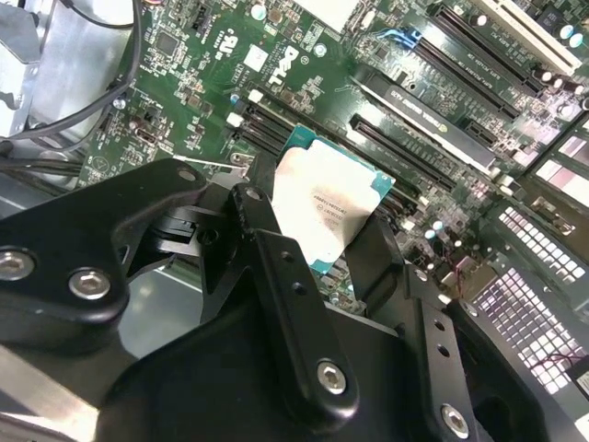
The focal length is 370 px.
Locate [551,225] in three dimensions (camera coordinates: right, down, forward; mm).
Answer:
(160, 4, 222)

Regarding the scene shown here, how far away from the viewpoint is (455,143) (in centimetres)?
19.2

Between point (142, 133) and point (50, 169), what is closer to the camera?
point (142, 133)

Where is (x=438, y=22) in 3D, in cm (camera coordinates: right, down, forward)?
(9.0, -12.2, 22.4)

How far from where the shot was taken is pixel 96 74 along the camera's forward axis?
0.836ft

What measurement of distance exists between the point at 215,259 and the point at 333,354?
0.173 feet

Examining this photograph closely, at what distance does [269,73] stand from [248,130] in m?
0.04

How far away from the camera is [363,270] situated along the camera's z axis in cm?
14.1

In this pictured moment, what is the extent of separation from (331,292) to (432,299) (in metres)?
0.22

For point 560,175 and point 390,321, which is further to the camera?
point 560,175

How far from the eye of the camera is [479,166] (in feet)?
0.65

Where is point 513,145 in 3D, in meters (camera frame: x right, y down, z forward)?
(0.162, -0.054, 0.265)

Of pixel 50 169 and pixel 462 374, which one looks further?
pixel 50 169

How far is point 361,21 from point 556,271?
0.19m

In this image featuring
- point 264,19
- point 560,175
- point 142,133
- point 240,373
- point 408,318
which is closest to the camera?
point 240,373

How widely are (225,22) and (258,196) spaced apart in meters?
0.17

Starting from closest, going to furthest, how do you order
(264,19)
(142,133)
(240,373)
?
(240,373) → (264,19) → (142,133)

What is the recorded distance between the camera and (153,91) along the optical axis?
248mm

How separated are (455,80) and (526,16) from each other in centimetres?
5.0

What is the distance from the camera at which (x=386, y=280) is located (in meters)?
0.12

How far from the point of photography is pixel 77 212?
2.88 inches

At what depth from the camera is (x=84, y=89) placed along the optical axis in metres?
0.26

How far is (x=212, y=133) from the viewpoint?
0.26 meters
